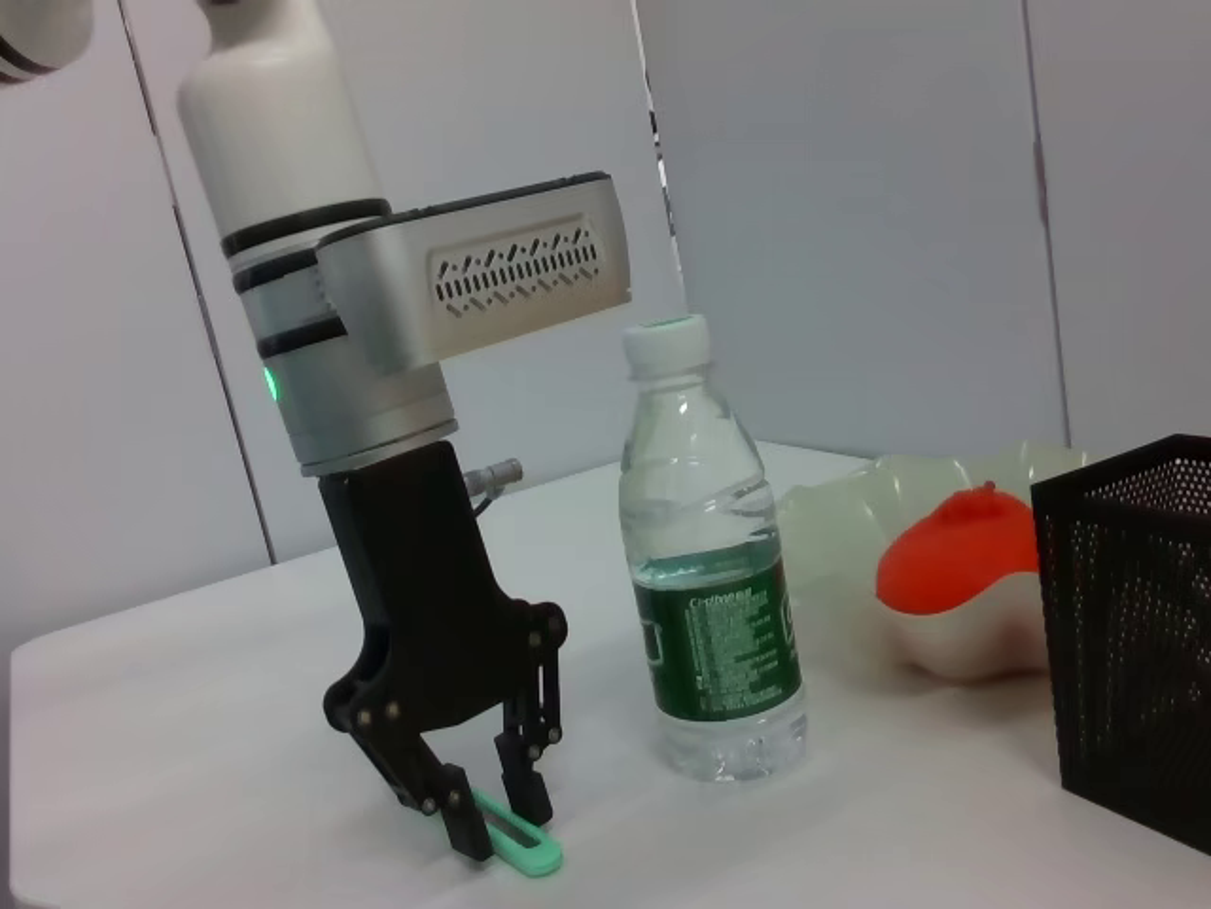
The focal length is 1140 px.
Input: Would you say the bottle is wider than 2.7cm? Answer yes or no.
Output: Yes.
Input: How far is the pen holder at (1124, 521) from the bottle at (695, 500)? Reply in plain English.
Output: The distance from the pen holder at (1124, 521) to the bottle at (695, 500) is 14.3cm.
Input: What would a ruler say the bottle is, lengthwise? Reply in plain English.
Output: End to end, the bottle spans about 17.6cm.
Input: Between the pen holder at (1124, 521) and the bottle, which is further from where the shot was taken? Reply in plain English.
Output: Given the bottle and the pen holder at (1124, 521), the farther one from the lens is the bottle.
